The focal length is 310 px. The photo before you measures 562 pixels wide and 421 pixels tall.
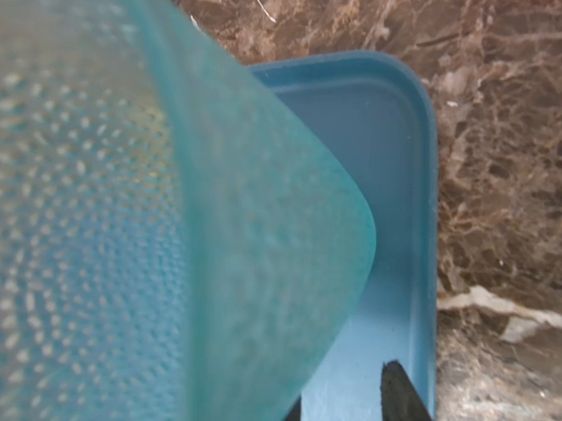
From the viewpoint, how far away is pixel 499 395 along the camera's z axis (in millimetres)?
106

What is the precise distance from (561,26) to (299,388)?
0.15m

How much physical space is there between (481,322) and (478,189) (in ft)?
0.17

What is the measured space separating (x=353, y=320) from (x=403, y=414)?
0.07 metres

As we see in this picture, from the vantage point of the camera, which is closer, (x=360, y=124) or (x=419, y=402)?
(x=419, y=402)

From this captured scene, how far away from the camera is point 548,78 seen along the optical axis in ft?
0.32

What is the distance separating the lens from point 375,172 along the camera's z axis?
129 mm

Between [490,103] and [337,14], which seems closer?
[490,103]

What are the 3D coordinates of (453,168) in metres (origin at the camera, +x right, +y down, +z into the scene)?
(0.072, -0.016, 0.116)

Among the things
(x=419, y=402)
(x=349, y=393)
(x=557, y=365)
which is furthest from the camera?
(x=349, y=393)

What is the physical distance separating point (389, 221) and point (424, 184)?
0.02m

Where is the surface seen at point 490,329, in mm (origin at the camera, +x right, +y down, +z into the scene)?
(83, 44, 108)

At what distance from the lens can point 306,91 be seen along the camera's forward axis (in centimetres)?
14.7

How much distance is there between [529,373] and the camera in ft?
0.33

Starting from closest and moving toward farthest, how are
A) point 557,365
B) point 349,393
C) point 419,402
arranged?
point 419,402 → point 557,365 → point 349,393

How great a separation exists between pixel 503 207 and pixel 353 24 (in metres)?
0.10

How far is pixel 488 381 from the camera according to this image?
10.8cm

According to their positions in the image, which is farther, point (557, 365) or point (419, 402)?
point (557, 365)

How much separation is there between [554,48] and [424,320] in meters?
0.11

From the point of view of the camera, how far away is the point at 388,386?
0.263 feet

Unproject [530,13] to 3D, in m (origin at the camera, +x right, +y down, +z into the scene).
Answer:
(0.097, -0.073, 0.102)

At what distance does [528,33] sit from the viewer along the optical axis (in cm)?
10.3

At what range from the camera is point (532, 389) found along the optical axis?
10.0 cm
